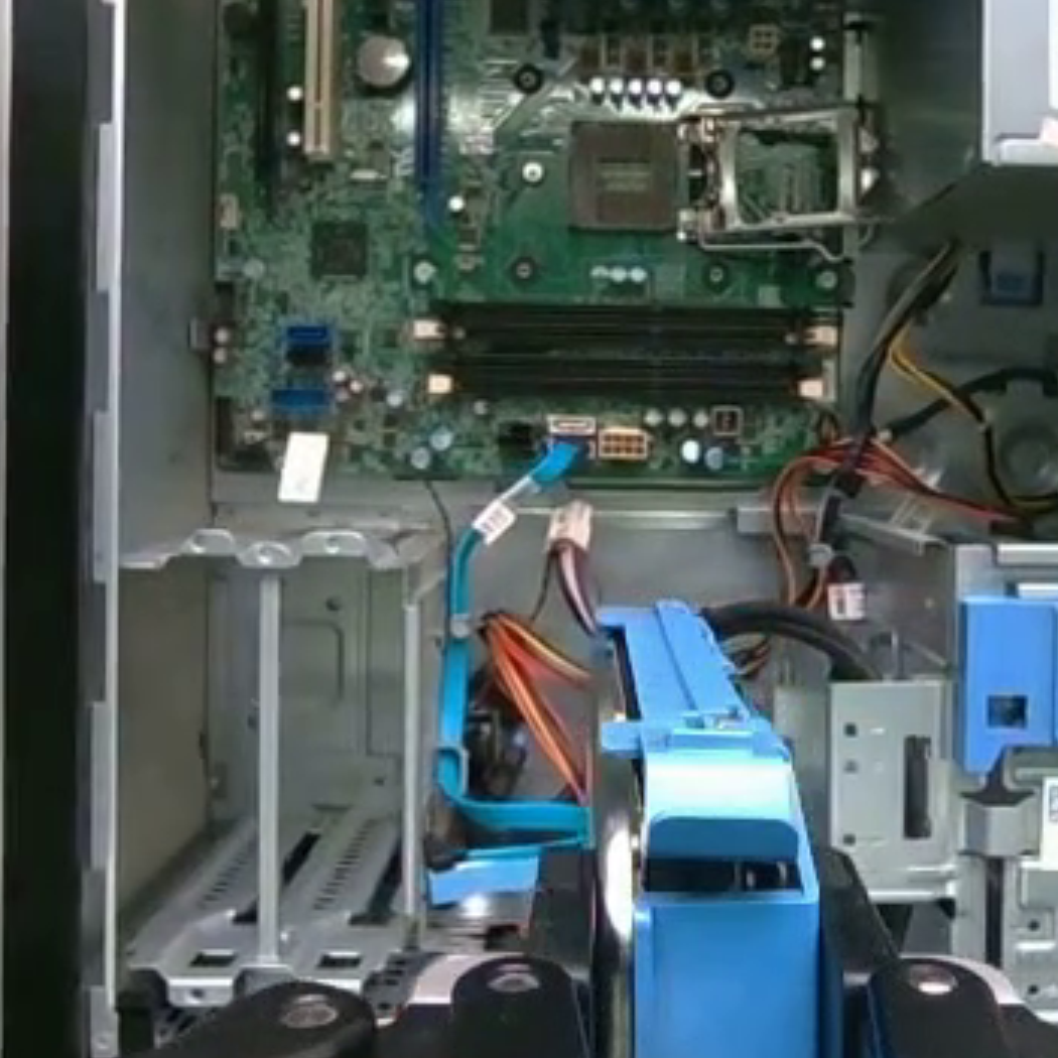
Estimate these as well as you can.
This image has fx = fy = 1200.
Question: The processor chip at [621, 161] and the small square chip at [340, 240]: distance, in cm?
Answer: 11.2 cm

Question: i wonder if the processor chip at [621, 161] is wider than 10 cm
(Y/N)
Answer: N

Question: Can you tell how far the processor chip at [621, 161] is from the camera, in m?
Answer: 0.463 m

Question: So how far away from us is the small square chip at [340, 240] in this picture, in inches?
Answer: 18.1 in

